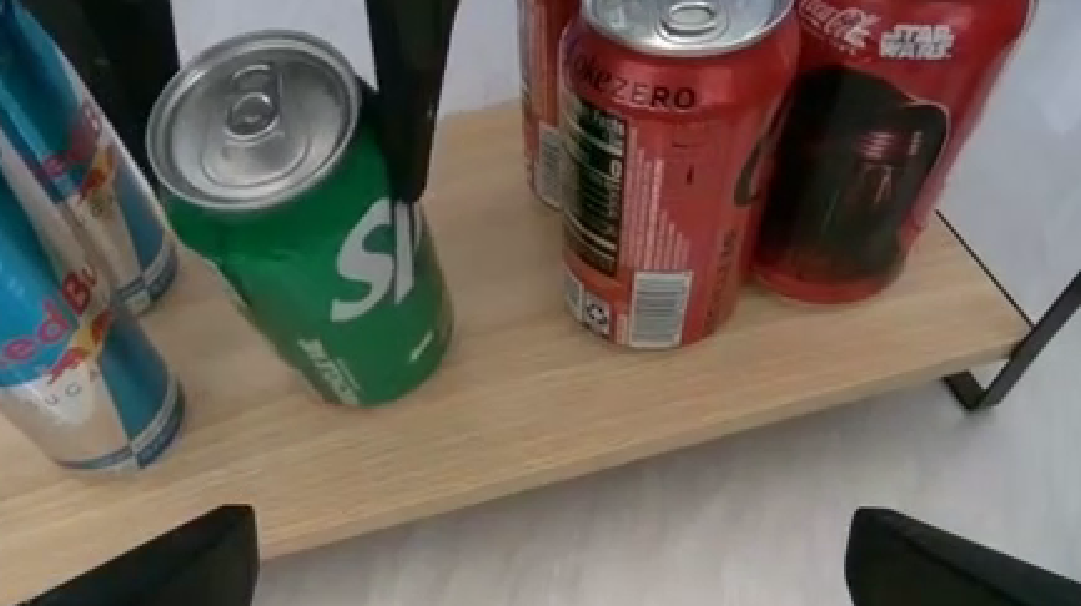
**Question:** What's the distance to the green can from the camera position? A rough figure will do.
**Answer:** 19 cm

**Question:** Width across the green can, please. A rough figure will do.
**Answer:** 5 cm

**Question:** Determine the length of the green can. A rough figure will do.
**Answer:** 12 cm

